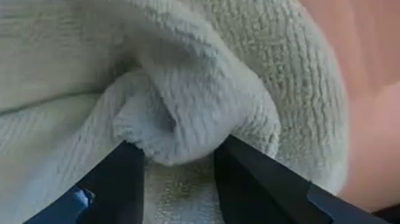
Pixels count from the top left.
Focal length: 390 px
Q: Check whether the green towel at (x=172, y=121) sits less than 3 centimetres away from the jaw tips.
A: yes
